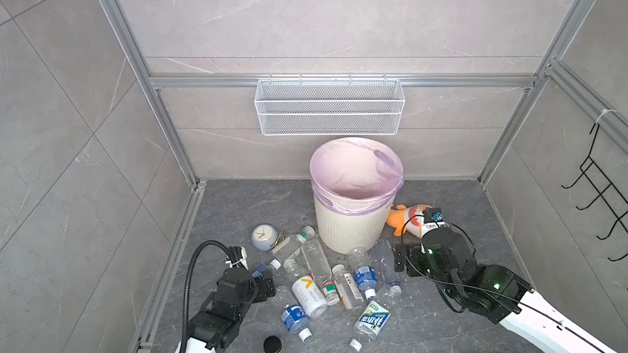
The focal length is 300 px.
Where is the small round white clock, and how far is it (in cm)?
(263, 235), 101.0 cm
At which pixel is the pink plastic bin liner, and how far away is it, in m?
(350, 176), 1.015 m
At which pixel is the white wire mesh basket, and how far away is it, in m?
(377, 113), 0.893 m
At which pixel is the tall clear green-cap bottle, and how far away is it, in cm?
(313, 251), 101.0 cm
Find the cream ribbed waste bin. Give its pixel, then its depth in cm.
(340, 232), 90.9 cm
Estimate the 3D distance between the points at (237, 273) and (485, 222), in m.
0.905
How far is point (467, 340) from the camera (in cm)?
84.6
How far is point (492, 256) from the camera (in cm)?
101.7
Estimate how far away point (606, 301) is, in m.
0.740
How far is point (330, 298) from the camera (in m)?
0.875
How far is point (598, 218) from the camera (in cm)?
76.5
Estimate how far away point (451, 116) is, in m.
1.044
